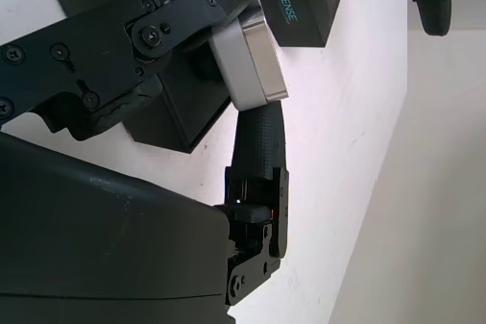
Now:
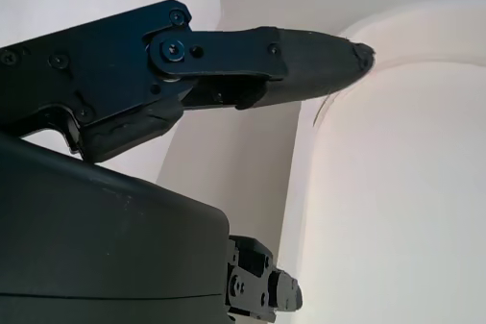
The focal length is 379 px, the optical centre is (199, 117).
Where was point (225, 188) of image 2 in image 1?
[419, 304]
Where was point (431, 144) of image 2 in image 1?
out of view
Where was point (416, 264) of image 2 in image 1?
out of view
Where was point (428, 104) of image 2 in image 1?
out of view
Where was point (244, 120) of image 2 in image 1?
[439, 212]
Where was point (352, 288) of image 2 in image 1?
out of view
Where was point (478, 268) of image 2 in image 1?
out of view
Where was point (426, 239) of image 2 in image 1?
out of view
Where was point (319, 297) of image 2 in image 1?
out of view
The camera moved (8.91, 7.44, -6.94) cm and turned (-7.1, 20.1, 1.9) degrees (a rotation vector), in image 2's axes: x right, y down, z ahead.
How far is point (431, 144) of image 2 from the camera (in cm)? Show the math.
In image 1: out of view, so can't triangulate
Depth ≈ 89.2 cm
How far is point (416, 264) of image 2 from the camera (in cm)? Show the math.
In image 1: out of view, so can't triangulate
Depth ≈ 73.4 cm
